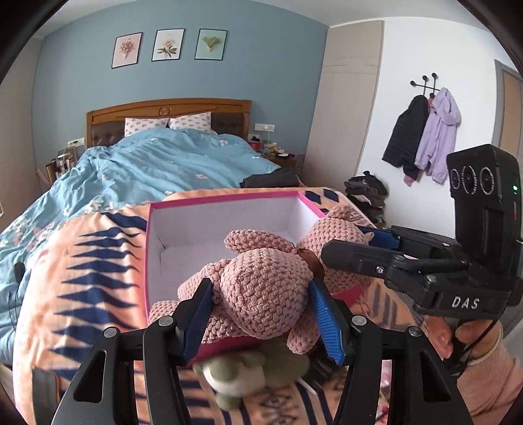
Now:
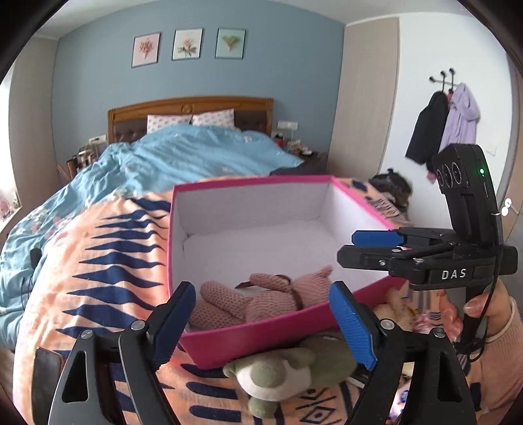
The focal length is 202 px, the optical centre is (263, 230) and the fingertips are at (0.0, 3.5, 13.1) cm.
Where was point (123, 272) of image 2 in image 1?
[102, 293]
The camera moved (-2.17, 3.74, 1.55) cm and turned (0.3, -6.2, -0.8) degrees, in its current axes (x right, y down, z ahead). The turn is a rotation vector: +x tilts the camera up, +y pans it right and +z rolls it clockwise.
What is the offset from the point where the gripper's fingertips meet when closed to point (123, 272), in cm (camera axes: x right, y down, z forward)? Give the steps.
In image 1: (102, 293)
Lens distortion: too large to triangulate
Estimated depth ≈ 25.6 cm
Right of the camera ≈ -22.0 cm
Down from the camera ≈ 6.6 cm
Offset = (right, down, depth) − fingertips = (-22.0, 6.6, 25.6) − (0.0, 3.5, 13.1) = (-22.0, 3.1, 12.5) cm
Would the fingertips close on that exact spot? no
